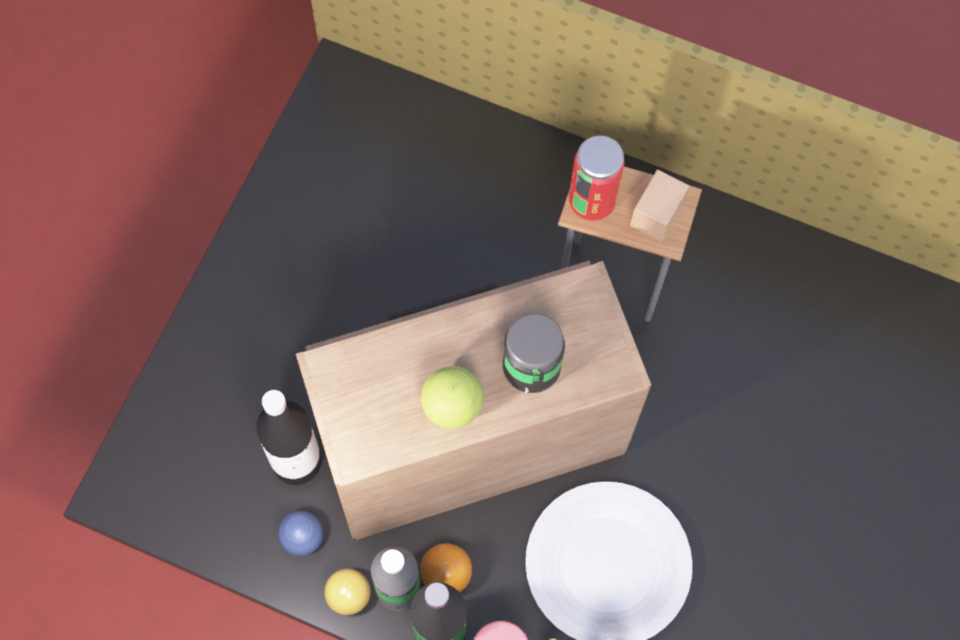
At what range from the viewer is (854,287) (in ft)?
7.83

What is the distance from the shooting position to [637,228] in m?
2.11

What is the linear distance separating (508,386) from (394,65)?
0.78 meters

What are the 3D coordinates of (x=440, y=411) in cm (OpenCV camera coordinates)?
(-5.1, 11.7, 190.3)

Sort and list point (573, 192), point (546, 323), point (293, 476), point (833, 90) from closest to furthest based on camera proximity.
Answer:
point (546, 323), point (573, 192), point (293, 476), point (833, 90)

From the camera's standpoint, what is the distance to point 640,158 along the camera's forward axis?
2.46 metres

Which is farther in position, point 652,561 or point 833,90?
point 833,90

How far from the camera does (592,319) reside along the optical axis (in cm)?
201.8

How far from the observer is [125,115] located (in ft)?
10.60

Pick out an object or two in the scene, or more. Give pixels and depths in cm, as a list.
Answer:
- box (659, 205): 206.4 cm

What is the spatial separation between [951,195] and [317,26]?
1073 mm

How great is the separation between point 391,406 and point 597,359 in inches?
11.19

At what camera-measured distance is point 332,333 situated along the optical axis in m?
2.35

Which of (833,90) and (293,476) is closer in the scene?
(293,476)

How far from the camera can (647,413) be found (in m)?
2.31

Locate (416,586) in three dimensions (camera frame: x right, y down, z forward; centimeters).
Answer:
(-9.1, 38.1, 211.7)

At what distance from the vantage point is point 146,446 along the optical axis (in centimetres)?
228.0

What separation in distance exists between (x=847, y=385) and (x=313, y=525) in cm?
85.9
